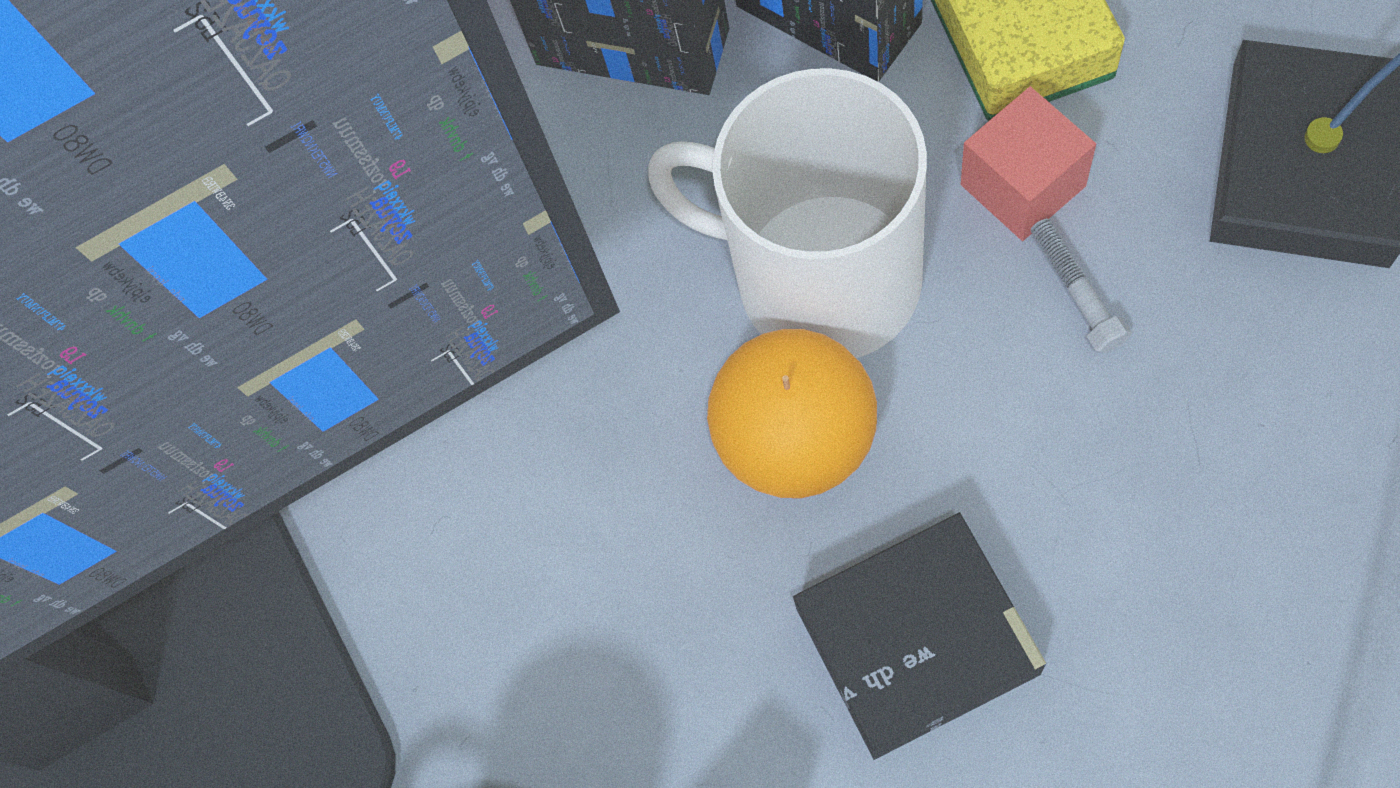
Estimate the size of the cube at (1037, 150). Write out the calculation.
True size: about 5.3 cm
Edge pixels: (985, 207), (1066, 119)
Size in the image = sqrt((1066 - 985)^2 + (207 - 119)^2) = 120 px
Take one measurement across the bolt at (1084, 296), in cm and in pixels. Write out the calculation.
True size: about 6.8 cm
Edge pixels: (1035, 223), (1117, 346)
Size in the image = sqrt((1117 - 1035)^2 + (346 - 223)^2) = 148 px
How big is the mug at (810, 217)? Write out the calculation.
True size: about 9.6 cm
Edge pixels: (736, 274), (921, 133)
Size in the image = sqrt((921 - 736)^2 + (274 - 133)^2) = 233 px
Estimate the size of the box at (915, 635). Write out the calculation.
True size: about 7.8 cm
Edge pixels: (832, 679), (1004, 590)
Size in the image = sqrt((1004 - 832)^2 + (679 - 590)^2) = 194 px
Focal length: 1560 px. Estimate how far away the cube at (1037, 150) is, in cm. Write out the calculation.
Distance from the camera = focal length * true size / size in the image = 1560 * 5.3 / 120 = 68.9 cm
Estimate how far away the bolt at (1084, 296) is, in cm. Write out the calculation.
Distance from the camera = focal length * true size / size in the image = 1560 * 6.8 / 148 = 71.7 cm
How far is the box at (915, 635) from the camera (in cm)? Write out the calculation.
Distance from the camera = focal length * true size / size in the image = 1560 * 7.8 / 194 = 62.7 cm
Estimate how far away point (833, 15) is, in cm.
71.8
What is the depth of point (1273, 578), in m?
0.65
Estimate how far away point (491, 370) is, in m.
0.56
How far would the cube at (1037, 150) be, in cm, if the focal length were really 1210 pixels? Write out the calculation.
Distance from the camera = focal length * true size / size in the image = 1210 * 5.3 / 120 = 53.4 cm
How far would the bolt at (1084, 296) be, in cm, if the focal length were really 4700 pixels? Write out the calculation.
Distance from the camera = focal length * true size / size in the image = 4700 * 6.8 / 148 = 215.9 cm
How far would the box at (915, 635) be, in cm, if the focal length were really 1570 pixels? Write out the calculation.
Distance from the camera = focal length * true size / size in the image = 1570 * 7.8 / 194 = 63.1 cm
